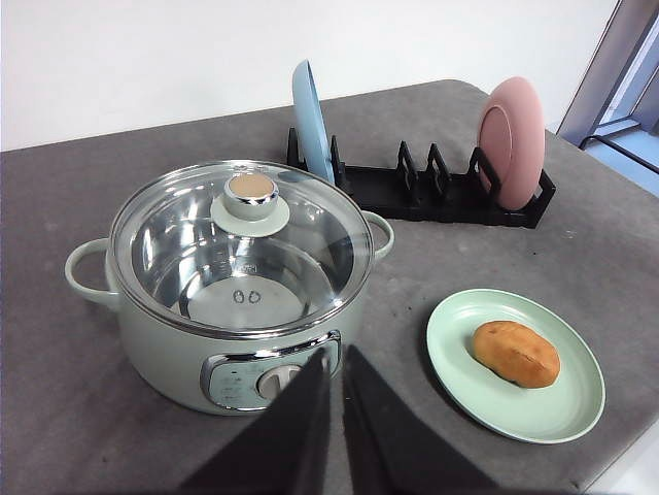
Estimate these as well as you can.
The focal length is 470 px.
please estimate depth for the pink plate near <512, 139>
Roughly is fine. Say it as you would aloud. Answer: six hundred fifty-seven millimetres
The surface at <372, 127> — depth? Roughly is fine. Say it as you would aloud. Answer: nine hundred fifty-two millimetres
Estimate the distance from the camera to the potato near <515, 354>. Roughly is fine. Say it as you would aloud. Answer: five hundred three millimetres
